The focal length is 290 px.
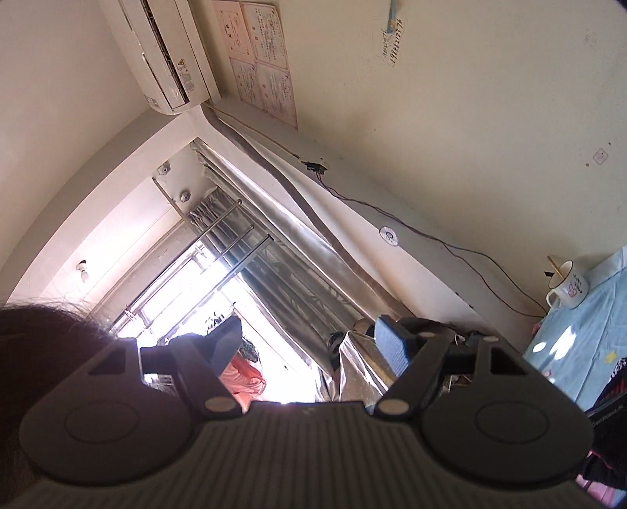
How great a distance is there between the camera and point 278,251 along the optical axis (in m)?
2.403

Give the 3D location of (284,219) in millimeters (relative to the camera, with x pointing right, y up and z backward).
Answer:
(-107, 166, -1488)

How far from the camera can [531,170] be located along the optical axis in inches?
18.27

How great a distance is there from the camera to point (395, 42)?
19.20 inches

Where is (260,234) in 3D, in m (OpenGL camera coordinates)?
(-0.380, 0.144, -2.432)

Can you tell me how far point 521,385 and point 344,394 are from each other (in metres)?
1.285

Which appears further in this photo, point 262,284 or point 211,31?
point 262,284

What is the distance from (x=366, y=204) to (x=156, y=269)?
2.201 m

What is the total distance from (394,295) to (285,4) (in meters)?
1.138

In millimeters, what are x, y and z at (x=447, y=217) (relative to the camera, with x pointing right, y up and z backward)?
(429, 103, -805)

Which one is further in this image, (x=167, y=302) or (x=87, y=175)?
(x=167, y=302)

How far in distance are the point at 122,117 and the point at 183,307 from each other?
1.674m

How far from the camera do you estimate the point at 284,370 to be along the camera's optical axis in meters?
2.283

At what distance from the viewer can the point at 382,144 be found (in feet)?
2.585

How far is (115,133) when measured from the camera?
1.302m

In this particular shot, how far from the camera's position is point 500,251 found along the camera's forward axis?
2.324ft

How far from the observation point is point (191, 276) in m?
2.460

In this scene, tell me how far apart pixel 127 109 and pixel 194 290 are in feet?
5.301

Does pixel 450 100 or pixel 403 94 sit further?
pixel 403 94

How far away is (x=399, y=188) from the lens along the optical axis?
88.1 centimetres

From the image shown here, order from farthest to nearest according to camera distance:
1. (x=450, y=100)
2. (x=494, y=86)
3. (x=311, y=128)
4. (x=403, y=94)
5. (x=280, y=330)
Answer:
(x=280, y=330)
(x=311, y=128)
(x=403, y=94)
(x=450, y=100)
(x=494, y=86)

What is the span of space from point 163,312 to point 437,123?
8.322ft

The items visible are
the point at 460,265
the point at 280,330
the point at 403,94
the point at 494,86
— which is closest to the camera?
the point at 494,86
